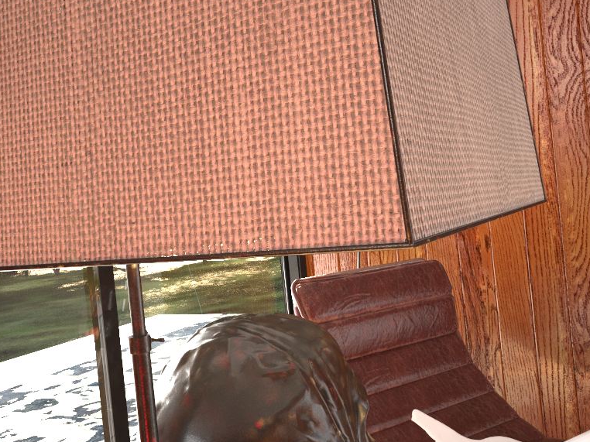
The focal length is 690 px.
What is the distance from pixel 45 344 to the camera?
1624mm

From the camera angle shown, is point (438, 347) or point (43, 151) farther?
point (438, 347)

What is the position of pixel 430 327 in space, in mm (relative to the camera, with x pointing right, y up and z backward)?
(415, -328, -2115)

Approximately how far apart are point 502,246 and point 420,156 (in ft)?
7.43

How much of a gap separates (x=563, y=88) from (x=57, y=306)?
67.6 inches

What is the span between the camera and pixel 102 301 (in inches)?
70.5

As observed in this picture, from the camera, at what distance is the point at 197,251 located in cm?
27

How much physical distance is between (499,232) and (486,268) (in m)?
0.14

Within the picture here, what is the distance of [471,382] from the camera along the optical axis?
6.79ft

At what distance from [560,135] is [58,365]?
1712 millimetres

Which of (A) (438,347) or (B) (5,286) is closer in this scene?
(B) (5,286)

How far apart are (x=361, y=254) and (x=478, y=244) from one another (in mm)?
450

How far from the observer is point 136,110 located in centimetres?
29

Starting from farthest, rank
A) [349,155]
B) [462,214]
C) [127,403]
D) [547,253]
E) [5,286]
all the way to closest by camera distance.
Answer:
1. [547,253]
2. [127,403]
3. [5,286]
4. [462,214]
5. [349,155]

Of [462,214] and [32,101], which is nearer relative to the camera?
[462,214]

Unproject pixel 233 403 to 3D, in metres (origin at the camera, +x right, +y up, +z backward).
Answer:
(-0.03, -0.09, -0.36)

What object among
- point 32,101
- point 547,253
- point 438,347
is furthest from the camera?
point 547,253

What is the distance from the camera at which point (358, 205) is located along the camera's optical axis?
0.24m

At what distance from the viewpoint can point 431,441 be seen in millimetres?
1844

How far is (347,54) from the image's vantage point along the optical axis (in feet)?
0.80

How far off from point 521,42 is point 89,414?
5.88 feet

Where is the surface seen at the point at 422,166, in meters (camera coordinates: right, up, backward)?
(0.05, 0.02, -0.26)

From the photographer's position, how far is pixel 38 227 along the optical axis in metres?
0.32
